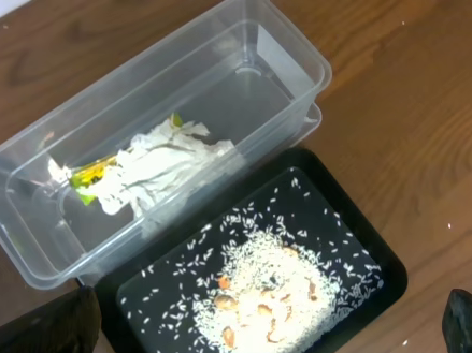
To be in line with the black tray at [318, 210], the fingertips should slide 57mm right.
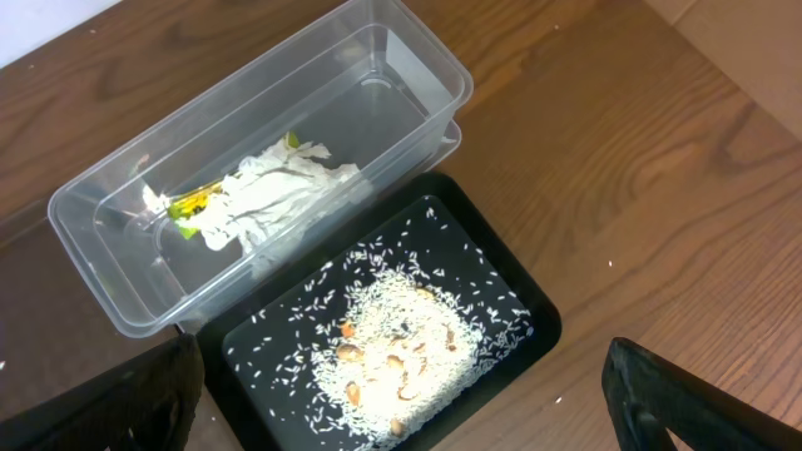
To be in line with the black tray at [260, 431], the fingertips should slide 121mm left.
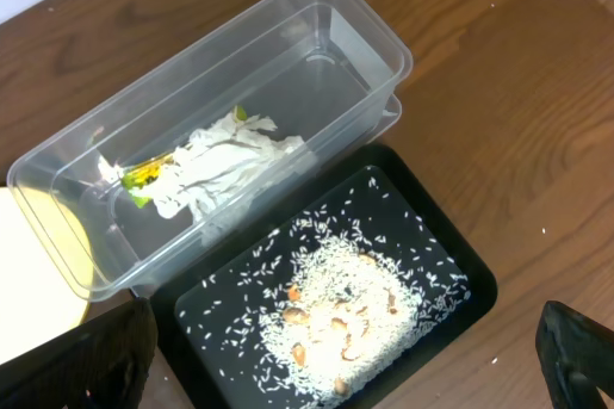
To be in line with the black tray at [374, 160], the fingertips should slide 33mm right.
